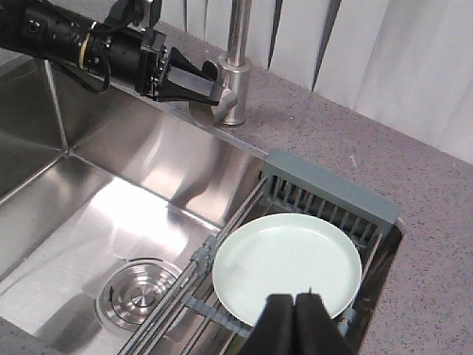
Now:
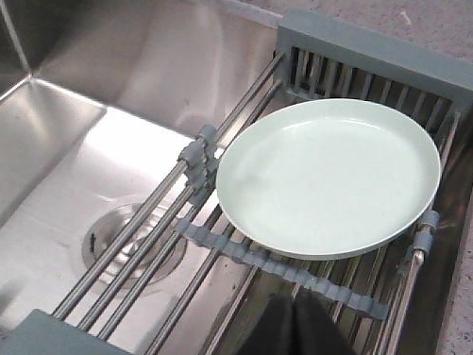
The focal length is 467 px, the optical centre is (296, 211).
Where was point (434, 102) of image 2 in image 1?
[366, 224]
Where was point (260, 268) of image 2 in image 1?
[237, 333]
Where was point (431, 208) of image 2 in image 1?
[352, 305]
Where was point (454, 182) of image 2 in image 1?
[369, 287]
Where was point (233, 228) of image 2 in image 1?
[220, 303]
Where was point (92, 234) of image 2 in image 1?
[111, 287]
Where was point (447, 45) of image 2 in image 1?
[380, 184]
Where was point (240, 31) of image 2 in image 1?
[238, 155]
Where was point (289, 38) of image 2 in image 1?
[271, 169]
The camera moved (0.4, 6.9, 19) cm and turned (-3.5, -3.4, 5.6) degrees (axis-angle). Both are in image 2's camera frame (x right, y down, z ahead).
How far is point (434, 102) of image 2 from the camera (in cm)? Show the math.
In image 1: (366, 224)
Lens distortion: small
Corrected for the turn = (366, 224) rotated by (3.5, 3.4, -5.6) degrees = (394, 187)
Parallax in y = 187 - 102 = 85 px
Pixels from centre = 187 - 211 = -24 px
Depth = (focal length * move down - pixels from centre * move ahead) / parallax = (467 * 6.9 - (-24) * 19) / 85 = (3222.3 - (-456)) / 85 = 3678.3 / 85 = 43.3 cm
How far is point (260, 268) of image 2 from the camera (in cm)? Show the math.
In image 1: (237, 333)
Lens distortion: small
Corrected for the turn = (237, 333) rotated by (3.5, 3.4, -5.6) degrees = (276, 306)
Parallax in y = 306 - 268 = 38 px
Pixels from centre = 306 - 211 = 95 px
Depth = (focal length * move down - pixels from centre * move ahead) / parallax = (467 * 6.9 - 95 * 19) / 38 = (3222.3 - 1805) / 38 = 1417.3 / 38 = 37.3 cm
